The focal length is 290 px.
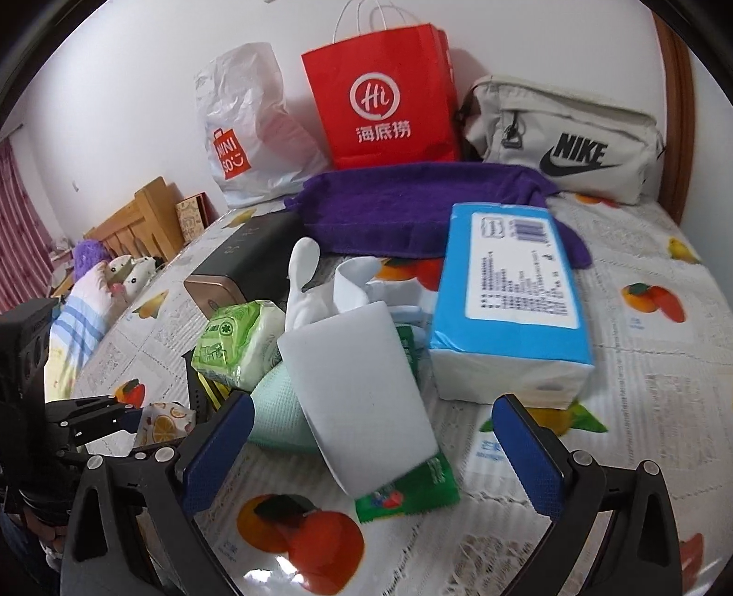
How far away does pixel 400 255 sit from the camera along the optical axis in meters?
0.282

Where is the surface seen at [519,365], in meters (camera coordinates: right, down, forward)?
(0.074, 0.032, 0.122)

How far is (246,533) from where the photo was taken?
118mm

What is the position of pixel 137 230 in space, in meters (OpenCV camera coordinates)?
(-1.005, -0.310, 0.935)

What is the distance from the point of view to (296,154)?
470 millimetres

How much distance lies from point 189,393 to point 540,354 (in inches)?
9.97

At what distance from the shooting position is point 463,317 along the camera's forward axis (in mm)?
142

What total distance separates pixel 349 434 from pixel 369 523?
61 millimetres

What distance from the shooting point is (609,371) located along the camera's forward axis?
0.470 ft

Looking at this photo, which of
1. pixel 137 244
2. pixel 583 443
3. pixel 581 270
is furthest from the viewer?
pixel 137 244

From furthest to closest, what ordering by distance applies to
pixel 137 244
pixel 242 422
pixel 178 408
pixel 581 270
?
pixel 137 244
pixel 581 270
pixel 178 408
pixel 242 422

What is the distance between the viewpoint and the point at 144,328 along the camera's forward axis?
1.024 feet

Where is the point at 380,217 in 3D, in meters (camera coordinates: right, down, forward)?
(0.018, -0.102, 0.356)

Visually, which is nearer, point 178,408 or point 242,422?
point 242,422

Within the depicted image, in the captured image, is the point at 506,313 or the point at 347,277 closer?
the point at 506,313

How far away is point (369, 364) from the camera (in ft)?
0.403

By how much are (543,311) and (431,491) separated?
0.112 m

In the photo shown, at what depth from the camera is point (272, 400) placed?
0.139 metres

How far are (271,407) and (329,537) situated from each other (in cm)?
8.1

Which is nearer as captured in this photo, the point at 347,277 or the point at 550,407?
the point at 550,407

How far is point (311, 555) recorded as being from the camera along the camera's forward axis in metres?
0.107

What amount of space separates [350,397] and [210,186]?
2.983 ft

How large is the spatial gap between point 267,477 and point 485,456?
0.439ft
